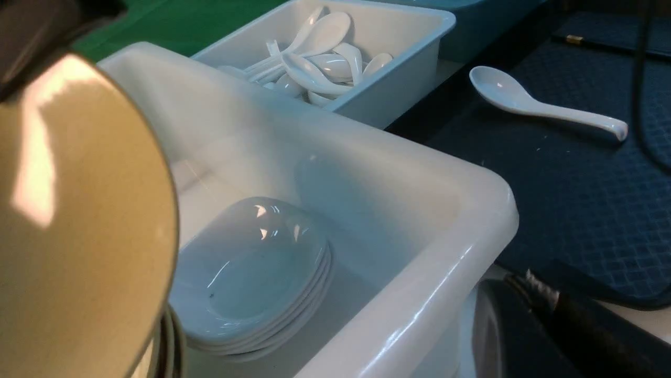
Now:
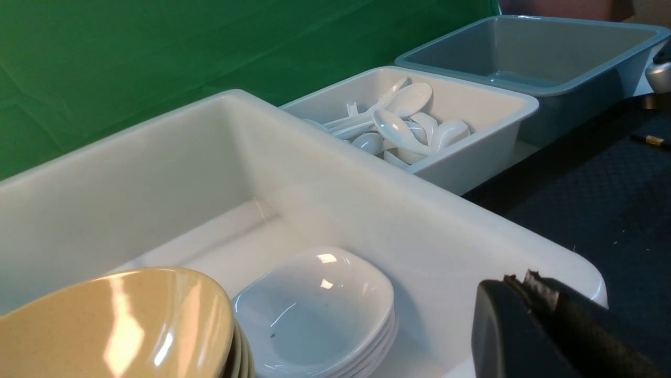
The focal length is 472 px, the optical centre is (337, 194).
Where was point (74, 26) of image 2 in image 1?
out of view
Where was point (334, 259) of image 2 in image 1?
[263, 209]
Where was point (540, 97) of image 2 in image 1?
[456, 11]
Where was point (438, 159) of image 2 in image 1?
[358, 90]
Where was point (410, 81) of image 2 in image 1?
[327, 10]
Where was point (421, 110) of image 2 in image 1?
[343, 40]
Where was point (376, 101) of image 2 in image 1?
[295, 36]
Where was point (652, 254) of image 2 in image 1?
[572, 155]
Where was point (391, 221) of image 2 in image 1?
[310, 163]
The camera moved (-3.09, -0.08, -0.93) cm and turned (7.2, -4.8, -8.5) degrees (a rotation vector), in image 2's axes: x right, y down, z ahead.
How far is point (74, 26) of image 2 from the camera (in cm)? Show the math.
In image 1: out of view, so can't triangulate
Depth ≈ 53.2 cm
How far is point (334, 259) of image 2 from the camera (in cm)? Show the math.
In image 1: (263, 209)
Lens distortion: small
Corrected for the turn = (263, 209) rotated by (-7.2, 4.8, 8.5) degrees = (297, 260)
Parallax in x = 297 − 334 = -37 px
Pixels from centre = 297 − 337 = -40 px
Depth = (focal length × move right − pixels from centre × move ahead) / parallax = (472 × (-3.09) − (-40) × (-0.93)) / (-37) = (-1458.48 − 37.2) / (-37) = -1495.68 / (-37) = 40.4 cm
